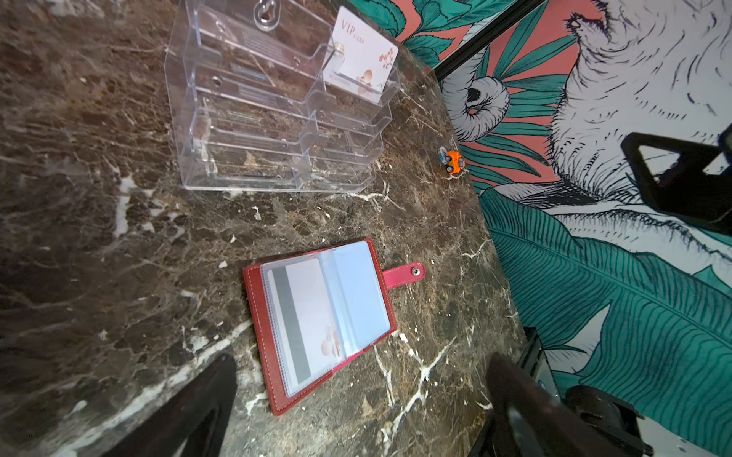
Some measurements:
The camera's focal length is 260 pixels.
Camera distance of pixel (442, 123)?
641 millimetres.
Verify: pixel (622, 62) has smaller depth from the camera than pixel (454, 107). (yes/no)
Yes.
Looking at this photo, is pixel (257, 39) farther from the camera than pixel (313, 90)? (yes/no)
No.
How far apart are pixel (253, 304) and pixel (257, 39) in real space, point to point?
185 millimetres.
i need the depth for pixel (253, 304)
195 millimetres.
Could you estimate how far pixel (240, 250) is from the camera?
208 millimetres.
